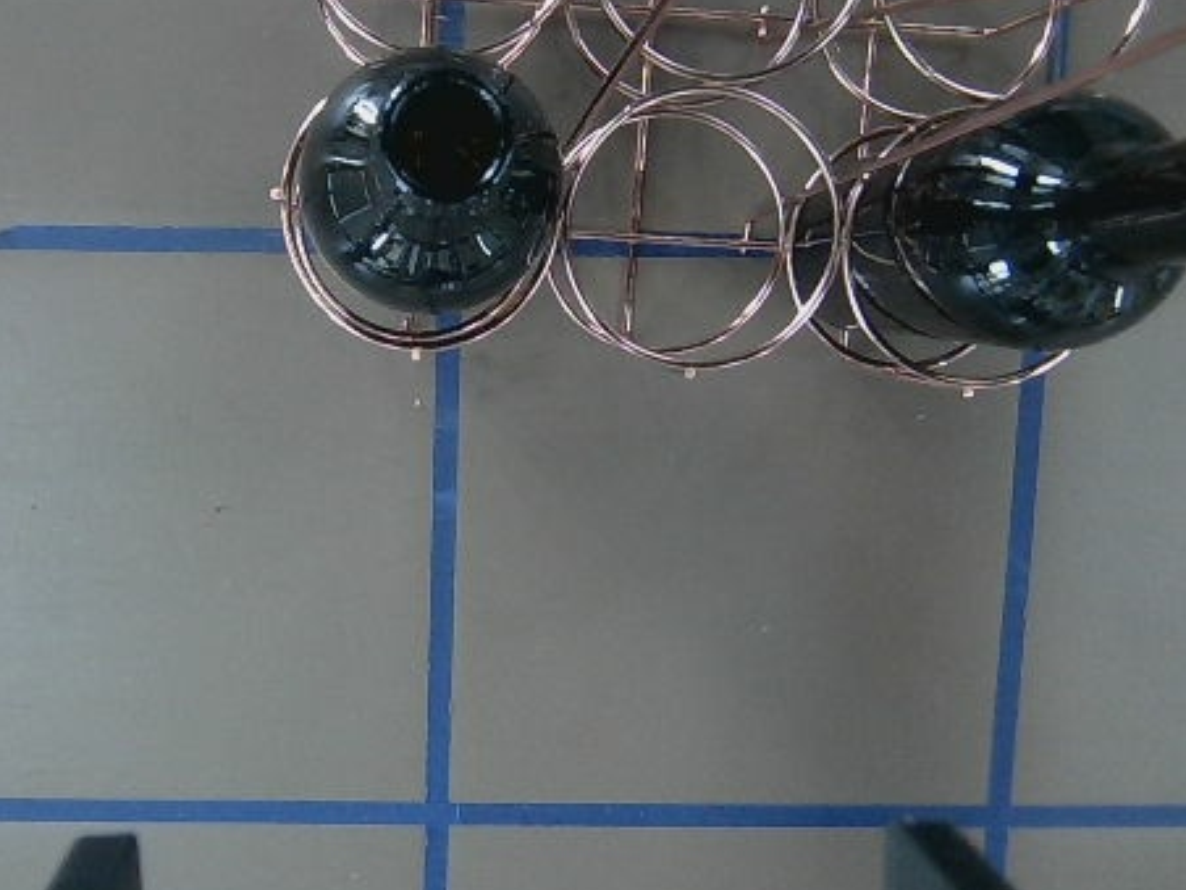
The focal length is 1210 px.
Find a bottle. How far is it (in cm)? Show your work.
Location: (405, 240)
Opposite edges: (300, 179), (560, 179)
Size in the image = 560 − 300 = 260 px
Physical size ≈ 7.0 cm
Distance from the camera = focal length × physical size / size in the image = 1210 × 7.0 / 260 = 32.6 cm
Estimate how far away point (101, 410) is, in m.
0.491
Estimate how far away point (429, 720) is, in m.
0.508
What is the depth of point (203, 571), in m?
0.499
